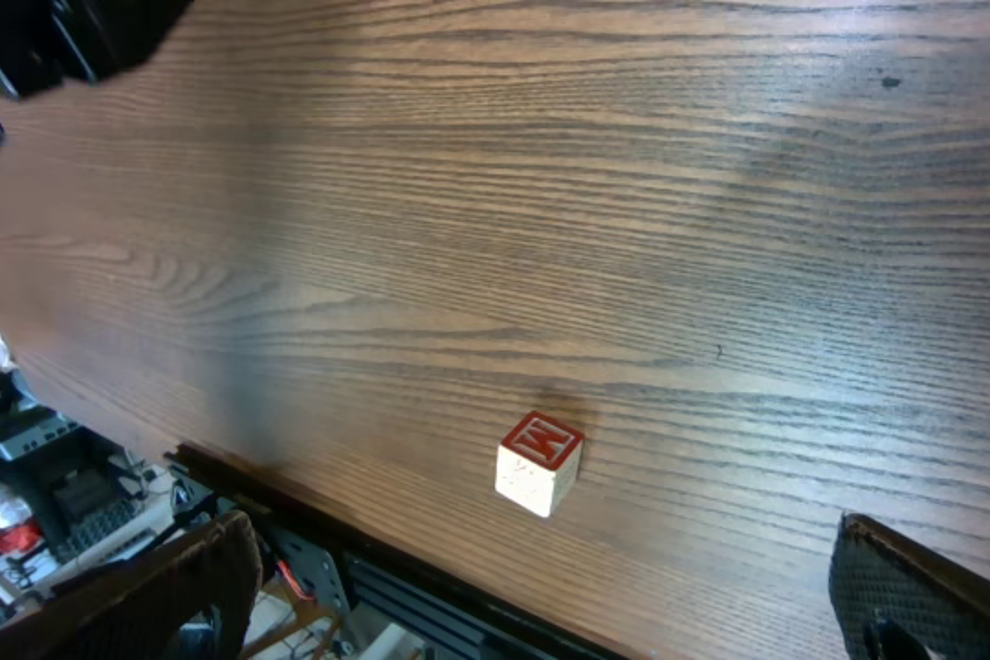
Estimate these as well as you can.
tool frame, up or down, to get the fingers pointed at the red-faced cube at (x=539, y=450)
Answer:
down
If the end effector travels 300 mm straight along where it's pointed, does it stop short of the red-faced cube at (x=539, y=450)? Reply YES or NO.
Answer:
NO
